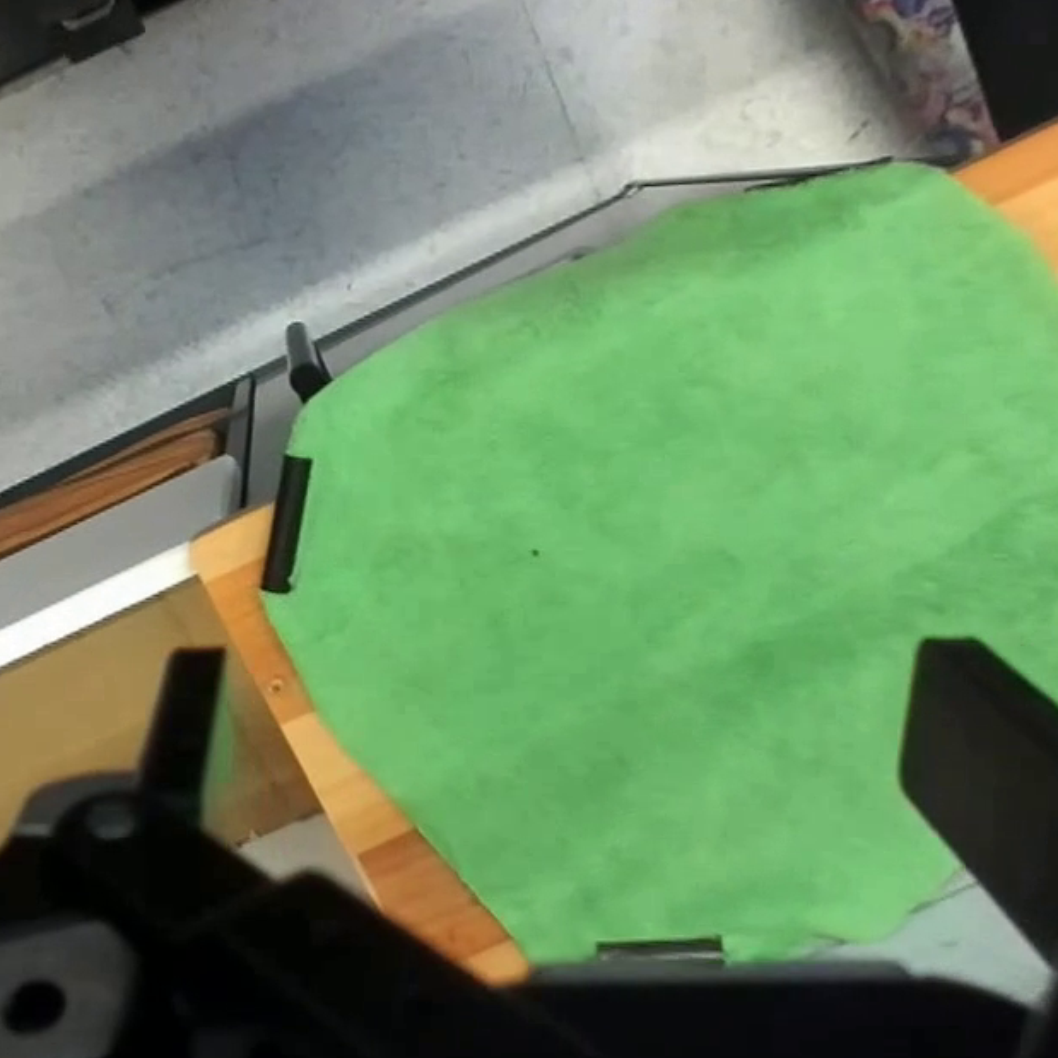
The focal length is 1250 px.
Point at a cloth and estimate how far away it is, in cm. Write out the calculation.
Position in the image: (754, 453)
Endpoints: (538, 275), (944, 879)
Span in the image = sqrt((944 - 538)**2 + (879 - 275)**2) = 728 px
Actual span ~ 25.8 cm
Depth = focal length * actual span / span in the image = 1250 * 25.8 / 728 = 44.3 cm
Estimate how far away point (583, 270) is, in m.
0.43
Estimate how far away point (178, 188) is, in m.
0.94
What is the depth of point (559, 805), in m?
0.45
